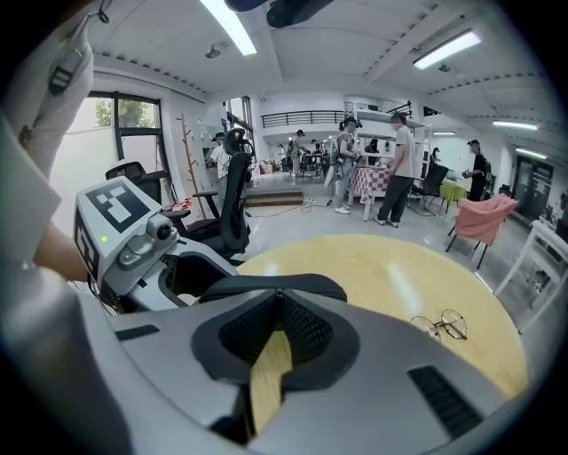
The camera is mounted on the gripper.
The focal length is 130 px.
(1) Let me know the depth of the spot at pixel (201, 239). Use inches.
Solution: About 39.8 in.
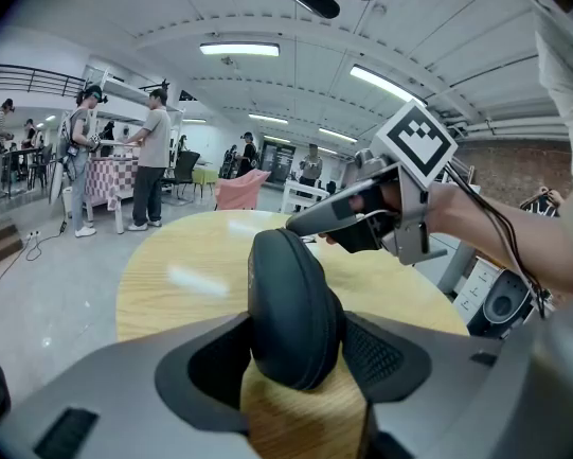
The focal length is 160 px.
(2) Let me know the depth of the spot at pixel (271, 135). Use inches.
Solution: About 209.8 in.
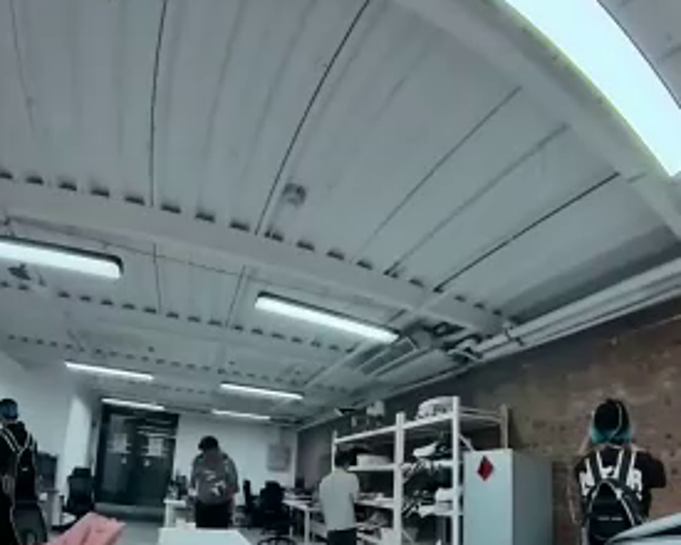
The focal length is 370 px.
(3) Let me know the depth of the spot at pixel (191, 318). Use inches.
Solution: About 168.8 in.
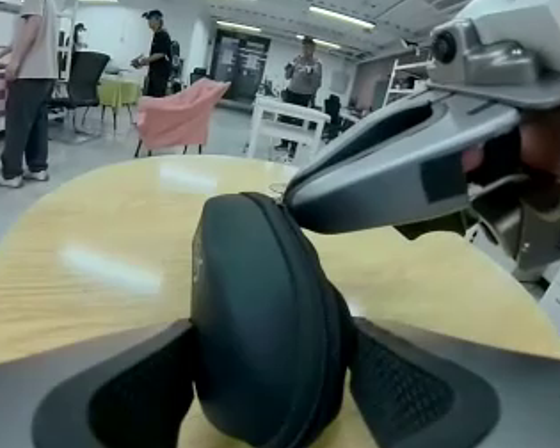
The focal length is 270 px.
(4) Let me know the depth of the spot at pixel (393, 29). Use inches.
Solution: About 173.2 in.
